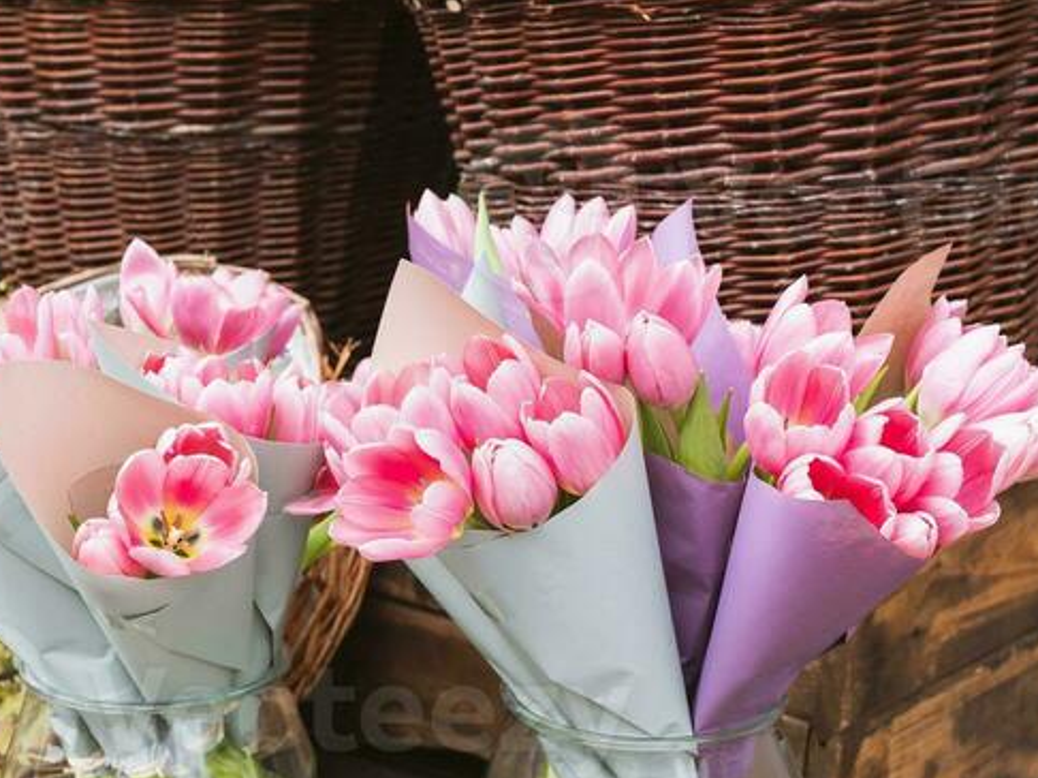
- If I drew a straight line from the wicker basket located at (193, 112) to the purple wrapping paper cone located at (789, 599), how long would it be?
- 2.7 ft.
- Which is at less depth: the wicker basket located at (193, 112) or the purple wrapping paper cone located at (789, 599)?
- The purple wrapping paper cone.
